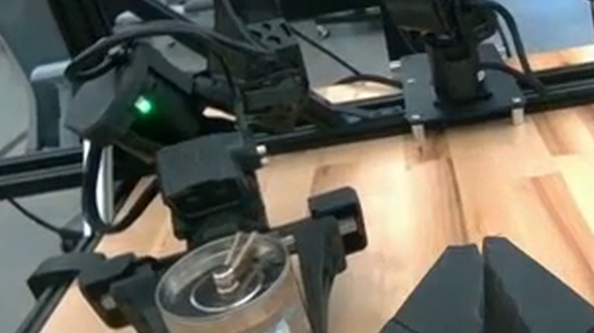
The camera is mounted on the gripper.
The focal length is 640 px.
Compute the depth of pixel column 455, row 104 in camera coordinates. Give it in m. Maybe 0.663 meters.
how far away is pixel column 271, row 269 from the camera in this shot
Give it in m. It's about 0.337 meters away.
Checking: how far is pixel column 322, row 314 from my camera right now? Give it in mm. Estimated at 394 millimeters.
